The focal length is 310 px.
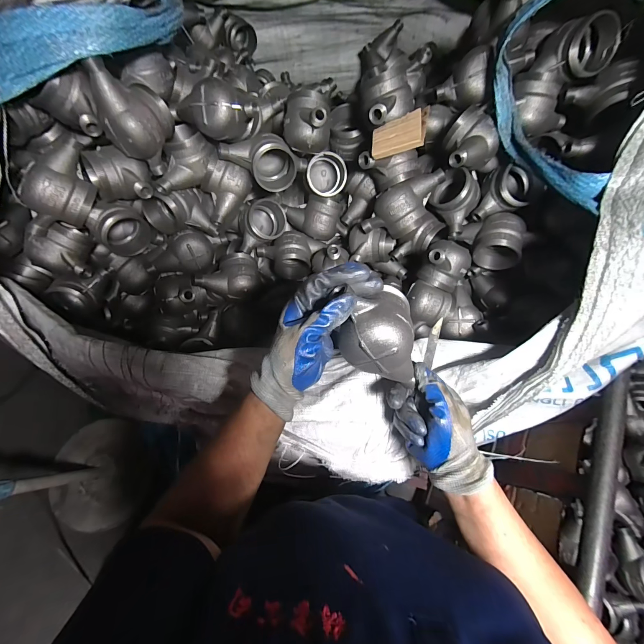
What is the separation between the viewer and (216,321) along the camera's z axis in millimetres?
646

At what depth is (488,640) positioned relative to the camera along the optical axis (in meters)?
0.18

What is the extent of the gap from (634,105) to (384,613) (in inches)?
25.23

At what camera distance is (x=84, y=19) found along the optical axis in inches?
14.77

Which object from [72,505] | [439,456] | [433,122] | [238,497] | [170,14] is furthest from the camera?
[72,505]

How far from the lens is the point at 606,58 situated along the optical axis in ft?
1.56

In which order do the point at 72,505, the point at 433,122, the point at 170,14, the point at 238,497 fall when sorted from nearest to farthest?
the point at 238,497
the point at 170,14
the point at 433,122
the point at 72,505

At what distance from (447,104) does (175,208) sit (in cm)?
53.4

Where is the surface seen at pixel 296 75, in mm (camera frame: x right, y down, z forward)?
(-81, -787, 972)

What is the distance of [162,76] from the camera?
50.3cm

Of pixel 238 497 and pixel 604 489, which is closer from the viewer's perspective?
pixel 238 497

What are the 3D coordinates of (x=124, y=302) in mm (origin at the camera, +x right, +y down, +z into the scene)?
(-413, -40, 639)

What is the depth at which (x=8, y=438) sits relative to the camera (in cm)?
126.1

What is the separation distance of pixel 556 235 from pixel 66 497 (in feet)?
5.25

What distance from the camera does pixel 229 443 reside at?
305mm

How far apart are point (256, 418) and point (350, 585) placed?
15.6cm

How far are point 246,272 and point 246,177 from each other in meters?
0.17

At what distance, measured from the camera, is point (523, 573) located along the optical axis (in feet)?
0.95

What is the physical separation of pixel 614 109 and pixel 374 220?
0.38 metres

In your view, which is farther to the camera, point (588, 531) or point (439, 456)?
point (588, 531)

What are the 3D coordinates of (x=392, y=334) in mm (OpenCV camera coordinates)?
(70, 13, 306)

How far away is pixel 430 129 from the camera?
57.5 centimetres

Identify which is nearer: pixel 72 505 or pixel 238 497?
pixel 238 497
